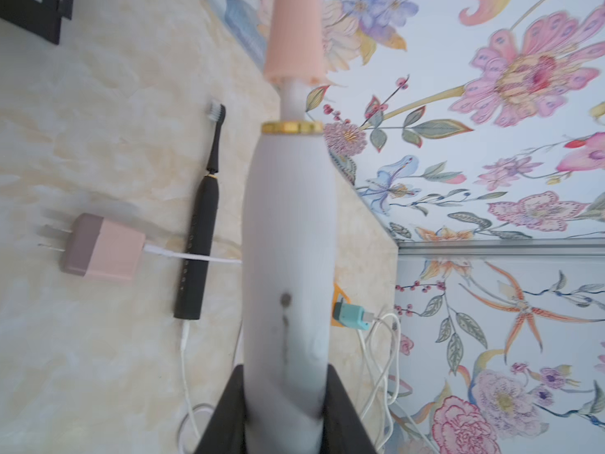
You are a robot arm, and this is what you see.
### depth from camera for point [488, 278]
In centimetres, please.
74.5 cm

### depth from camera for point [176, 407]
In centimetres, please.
25.9 cm

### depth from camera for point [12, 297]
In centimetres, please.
17.1 cm

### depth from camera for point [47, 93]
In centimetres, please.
19.1 cm

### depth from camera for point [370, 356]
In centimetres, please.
60.9 cm

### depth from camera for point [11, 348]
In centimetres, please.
17.0 cm

